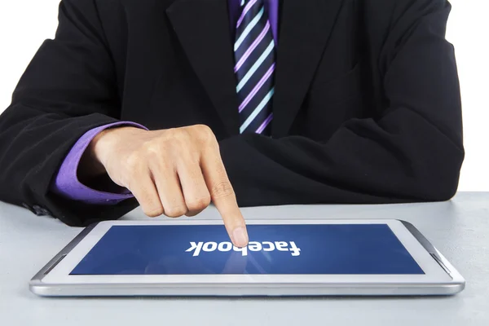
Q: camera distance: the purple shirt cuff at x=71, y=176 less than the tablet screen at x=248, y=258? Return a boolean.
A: False
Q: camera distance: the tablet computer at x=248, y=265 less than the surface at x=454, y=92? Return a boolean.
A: True
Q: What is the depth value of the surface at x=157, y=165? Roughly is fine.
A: 52 centimetres.
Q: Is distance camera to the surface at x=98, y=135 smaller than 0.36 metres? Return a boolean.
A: False
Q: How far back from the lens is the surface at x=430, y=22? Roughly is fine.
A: 80 centimetres.
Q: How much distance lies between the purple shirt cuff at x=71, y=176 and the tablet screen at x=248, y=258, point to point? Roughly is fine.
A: 20 centimetres.
